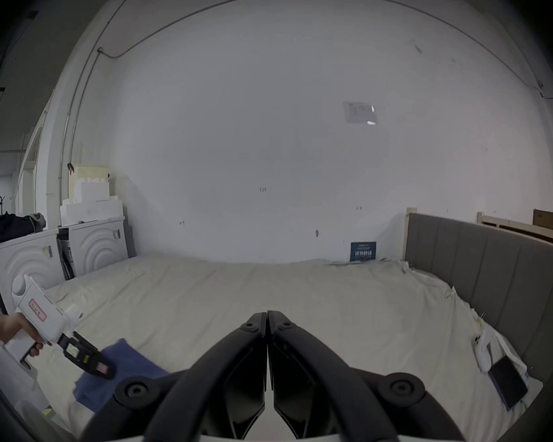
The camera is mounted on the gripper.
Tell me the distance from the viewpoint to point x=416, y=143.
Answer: approximately 1.00 m
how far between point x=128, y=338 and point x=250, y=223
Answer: approximately 0.96 m
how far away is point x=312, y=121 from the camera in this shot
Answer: approximately 1.10 m
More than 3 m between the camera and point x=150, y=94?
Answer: no
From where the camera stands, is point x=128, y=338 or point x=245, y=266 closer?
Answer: point x=128, y=338
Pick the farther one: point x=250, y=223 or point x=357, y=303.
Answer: point x=250, y=223
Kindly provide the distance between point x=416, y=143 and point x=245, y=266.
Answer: approximately 1.43 m
